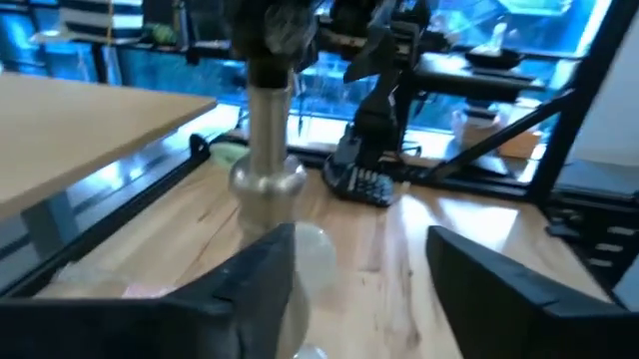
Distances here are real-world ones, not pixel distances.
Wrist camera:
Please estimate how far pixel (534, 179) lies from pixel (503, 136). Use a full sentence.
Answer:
Pixel (534, 179) and pixel (503, 136) are 13.1 centimetres apart.
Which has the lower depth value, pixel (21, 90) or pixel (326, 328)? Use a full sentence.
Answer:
The nearer to the camera, of pixel (21, 90) and pixel (326, 328), is pixel (326, 328).
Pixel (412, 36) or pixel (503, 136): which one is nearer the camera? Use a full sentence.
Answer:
Looking at pixel (412, 36) and pixel (503, 136), the camera sits closer to pixel (412, 36).
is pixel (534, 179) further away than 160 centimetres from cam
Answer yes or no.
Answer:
No.
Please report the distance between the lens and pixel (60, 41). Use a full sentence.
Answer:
Pixel (60, 41) has a depth from the camera of 177.2 centimetres.
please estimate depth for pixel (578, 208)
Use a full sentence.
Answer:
In camera coordinates, pixel (578, 208) has a depth of 73.2 centimetres.
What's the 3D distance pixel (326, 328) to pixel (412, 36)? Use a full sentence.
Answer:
The vector from pixel (326, 328) to pixel (412, 36) has a length of 37.1 centimetres.
